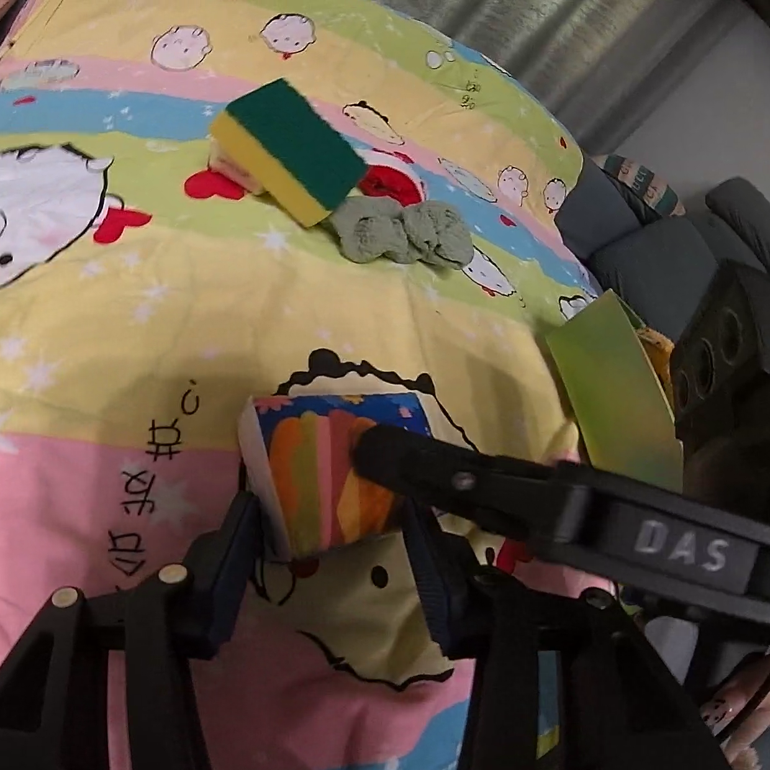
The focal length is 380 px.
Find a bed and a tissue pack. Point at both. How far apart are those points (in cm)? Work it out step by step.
Bed: at (25, 347), depth ≈ 11.1 cm
Tissue pack: at (331, 466), depth ≈ 11.6 cm
Offset in the image plane ≈ 12.8 cm
Depth offset = 11.6 - 11.1 = 0.5 cm
Total distance = √(offset in the image plane² + depth offset²) = √(12.8² + 0.5²) = 12.8 cm
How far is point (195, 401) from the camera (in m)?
0.137
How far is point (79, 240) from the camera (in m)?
0.144
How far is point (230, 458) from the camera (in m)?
0.132
